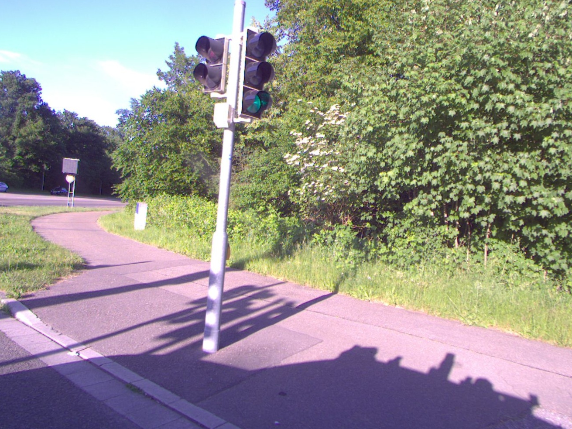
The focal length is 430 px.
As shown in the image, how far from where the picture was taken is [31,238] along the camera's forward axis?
11205mm

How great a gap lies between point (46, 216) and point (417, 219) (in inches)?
776

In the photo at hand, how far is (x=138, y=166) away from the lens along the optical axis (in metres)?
23.9

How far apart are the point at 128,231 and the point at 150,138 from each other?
32.0 feet

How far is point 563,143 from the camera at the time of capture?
22.1 ft

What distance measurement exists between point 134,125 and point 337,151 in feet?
50.9

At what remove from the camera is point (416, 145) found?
8.04m

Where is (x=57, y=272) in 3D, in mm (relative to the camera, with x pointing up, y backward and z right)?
(-950, -7447, -3864)

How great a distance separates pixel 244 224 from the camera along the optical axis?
13219 millimetres

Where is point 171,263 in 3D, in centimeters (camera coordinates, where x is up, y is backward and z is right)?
(-105, -966, -255)

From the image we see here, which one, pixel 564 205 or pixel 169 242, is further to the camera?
pixel 169 242

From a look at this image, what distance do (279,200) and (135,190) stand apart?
1156 centimetres

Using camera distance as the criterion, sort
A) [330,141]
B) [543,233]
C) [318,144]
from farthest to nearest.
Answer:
[330,141] > [318,144] > [543,233]

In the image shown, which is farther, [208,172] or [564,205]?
[208,172]

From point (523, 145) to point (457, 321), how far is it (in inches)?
143

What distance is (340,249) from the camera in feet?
31.0

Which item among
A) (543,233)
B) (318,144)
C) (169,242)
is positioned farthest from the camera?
(169,242)

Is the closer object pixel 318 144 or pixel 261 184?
pixel 318 144

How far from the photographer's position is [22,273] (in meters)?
7.03

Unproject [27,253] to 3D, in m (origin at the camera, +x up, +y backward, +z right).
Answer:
(-0.78, -9.06, -5.31)

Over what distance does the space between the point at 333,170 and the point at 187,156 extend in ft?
51.3

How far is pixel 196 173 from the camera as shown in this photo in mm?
23708

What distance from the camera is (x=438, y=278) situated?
8597mm
